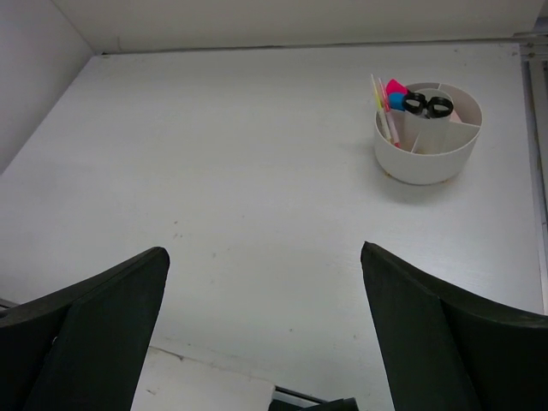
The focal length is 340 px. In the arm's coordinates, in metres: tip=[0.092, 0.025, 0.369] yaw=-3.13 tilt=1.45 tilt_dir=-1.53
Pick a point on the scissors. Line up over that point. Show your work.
Scissors: pixel (440, 107)
Going straight down, the gripper lands at: (335, 367)
Offset right in the image: about 0.188 m
Offset up in the image: about 0.308 m
Image right, in the arm's axes = (cos(yaw), sin(yaw)) = (cos(-3.13), sin(-3.13)) = (-1.000, -0.012)
Image up, in the arm's axes = (-sin(yaw), cos(yaw)) = (0.012, -1.000)
Move = offset right * image right + offset up * image up = 0.188 * (-1.000, -0.012) + 0.308 * (0.012, -1.000) = (-0.184, -0.310) m
Goal = tip + move = (0.092, 0.025) + (-0.184, -0.310) = (-0.092, -0.285) m
Length of the move = sqrt((-0.184)^2 + (-0.310)^2) = 0.360 m
Lined up to begin with (within 0.02 m)? 0.360 >= 0.02, so no
